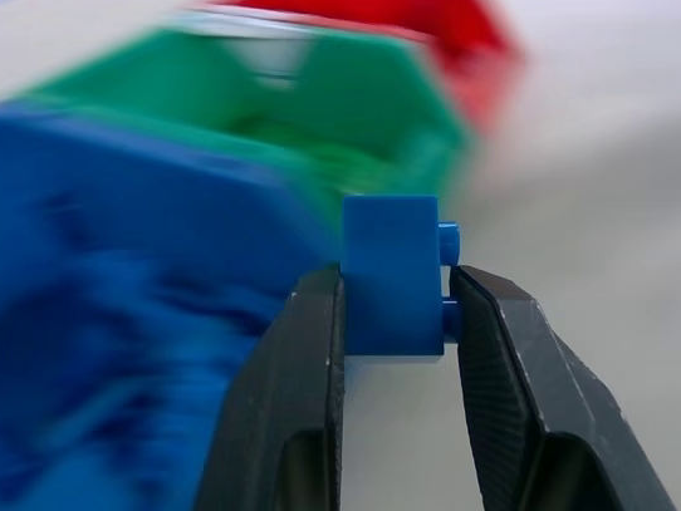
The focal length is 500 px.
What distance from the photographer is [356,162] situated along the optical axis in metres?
0.260

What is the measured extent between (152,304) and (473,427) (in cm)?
15.7

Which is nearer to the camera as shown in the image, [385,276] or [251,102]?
[385,276]

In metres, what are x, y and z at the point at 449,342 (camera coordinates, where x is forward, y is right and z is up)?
(0.092, 0.020, -0.016)

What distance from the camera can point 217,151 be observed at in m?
0.164

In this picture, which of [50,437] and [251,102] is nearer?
[50,437]

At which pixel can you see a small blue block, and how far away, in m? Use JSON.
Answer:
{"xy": [391, 268], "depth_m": 0.092}

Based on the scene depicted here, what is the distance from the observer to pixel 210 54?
0.873 feet

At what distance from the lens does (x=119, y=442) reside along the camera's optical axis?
16.7 centimetres

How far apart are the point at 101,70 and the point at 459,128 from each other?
0.170 metres

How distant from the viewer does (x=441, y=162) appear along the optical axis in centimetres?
23.1

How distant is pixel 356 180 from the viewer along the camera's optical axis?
0.231 meters

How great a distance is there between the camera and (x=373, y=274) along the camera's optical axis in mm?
92

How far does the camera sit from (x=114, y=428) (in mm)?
172

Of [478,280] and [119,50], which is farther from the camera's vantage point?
[119,50]

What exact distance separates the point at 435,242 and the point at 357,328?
0.071ft

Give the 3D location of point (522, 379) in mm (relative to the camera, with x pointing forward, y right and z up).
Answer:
(62, 23, -16)
